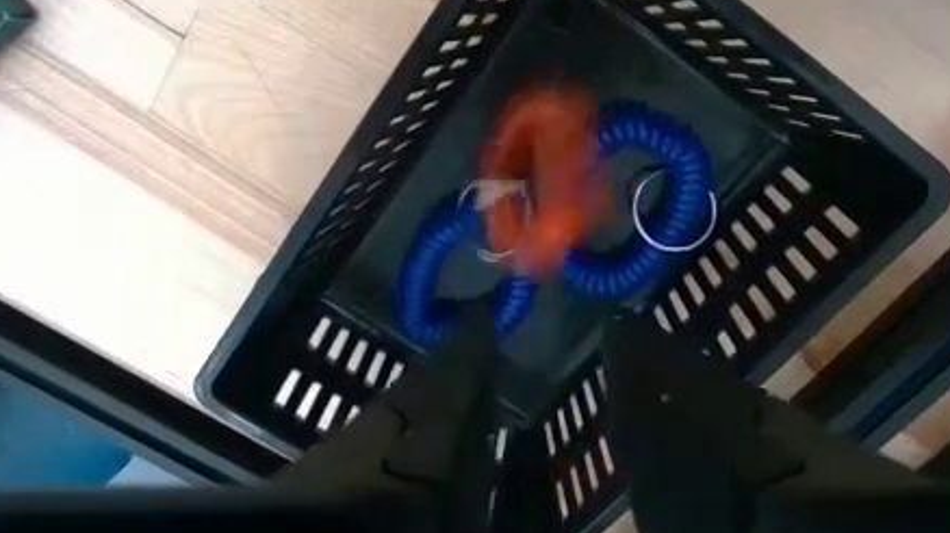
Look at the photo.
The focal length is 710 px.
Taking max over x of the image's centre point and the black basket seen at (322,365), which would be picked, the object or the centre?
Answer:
the centre
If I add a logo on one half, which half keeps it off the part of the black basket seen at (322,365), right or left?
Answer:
right
